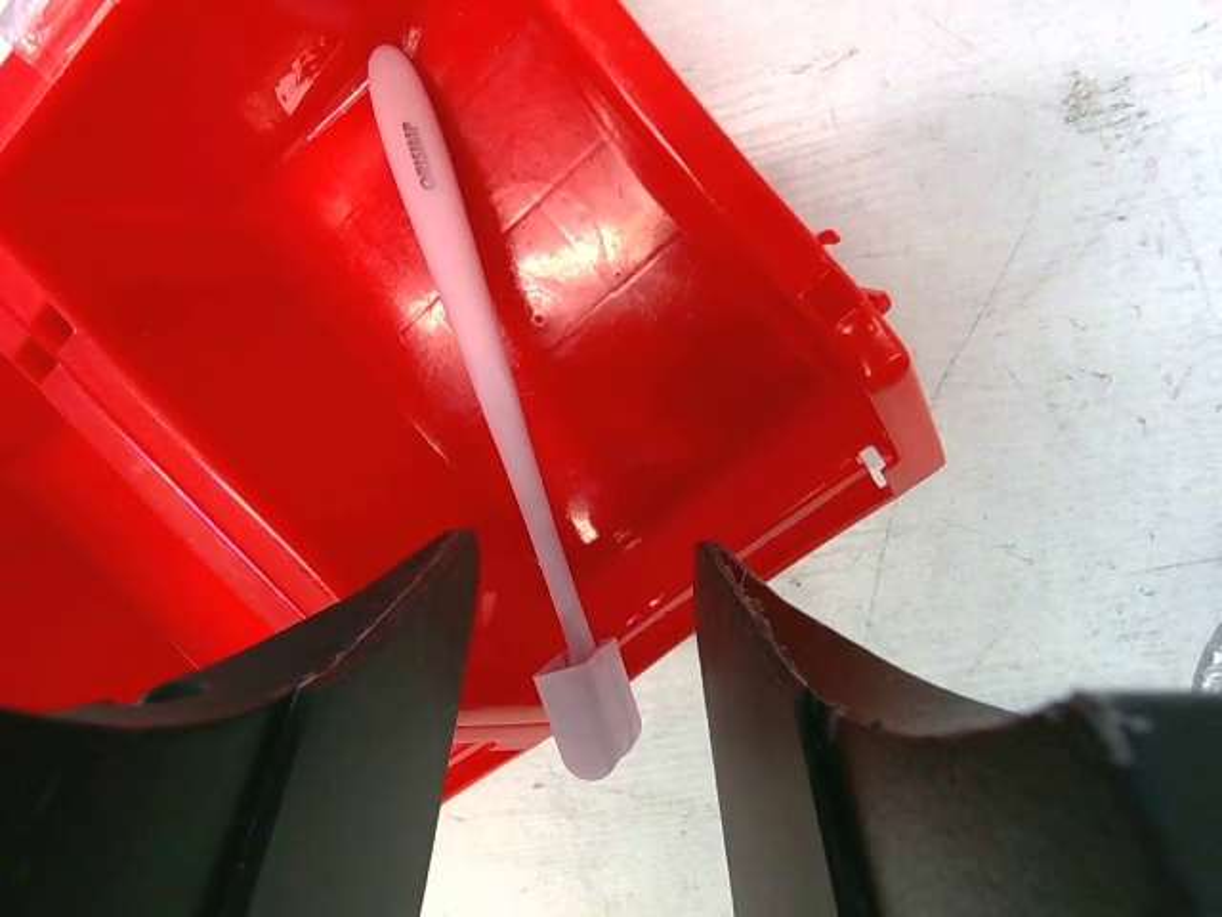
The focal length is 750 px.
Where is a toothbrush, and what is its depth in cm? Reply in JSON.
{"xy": [587, 698], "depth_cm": 16.3}
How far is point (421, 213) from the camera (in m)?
0.18
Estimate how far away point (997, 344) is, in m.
0.20
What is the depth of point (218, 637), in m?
0.25
